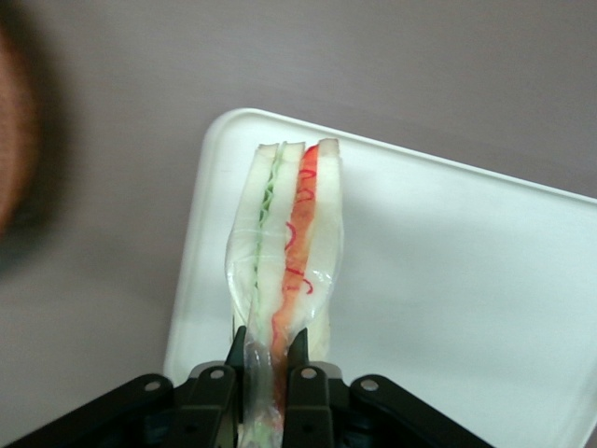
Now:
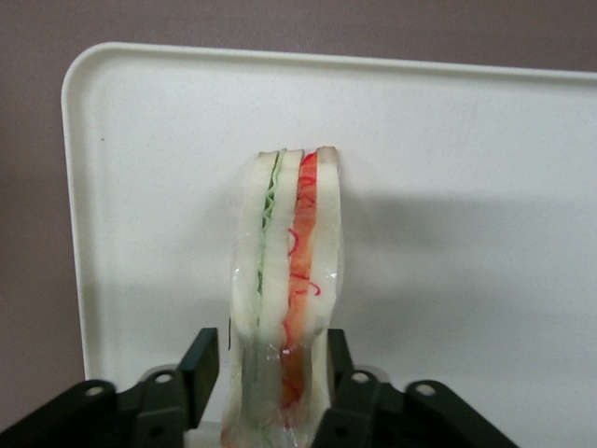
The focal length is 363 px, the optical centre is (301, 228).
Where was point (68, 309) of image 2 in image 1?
[162, 290]
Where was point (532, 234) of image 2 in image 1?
[520, 293]
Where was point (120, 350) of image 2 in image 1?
[197, 328]
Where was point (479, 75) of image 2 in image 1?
[505, 178]
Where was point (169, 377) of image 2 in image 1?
on the gripper
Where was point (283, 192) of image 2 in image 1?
moved
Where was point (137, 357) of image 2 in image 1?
[209, 336]
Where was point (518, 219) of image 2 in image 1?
[512, 281]
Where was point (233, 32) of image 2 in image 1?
[340, 115]
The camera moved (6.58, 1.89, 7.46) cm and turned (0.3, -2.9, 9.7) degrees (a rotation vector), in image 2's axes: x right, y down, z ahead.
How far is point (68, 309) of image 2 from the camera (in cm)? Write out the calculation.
In image 1: (162, 290)
Lens distortion: small
Corrected for the turn = (162, 290) rotated by (-0.3, 2.9, -9.7) degrees = (195, 312)
Parallax in x = 195 - 68 = 127 px
Pixels from centre = 195 - 301 = -106 px
Depth = (focal length * move right - pixels from centre * move ahead) / parallax = (363 * 6.58 - (-106) * 7.46) / 127 = (2388.54 - (-790.76)) / 127 = 3179.3 / 127 = 25.0 cm
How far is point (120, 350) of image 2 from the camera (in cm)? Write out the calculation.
In image 1: (197, 328)
Lens distortion: small
Corrected for the turn = (197, 328) rotated by (-0.3, 2.9, -9.7) degrees = (235, 343)
Parallax in x = 235 - 120 = 115 px
Pixels from centre = 235 - 301 = -66 px
Depth = (focal length * move right - pixels from centre * move ahead) / parallax = (363 * 6.58 - (-66) * 7.46) / 115 = (2388.54 - (-492.36)) / 115 = 2880.9 / 115 = 25.1 cm
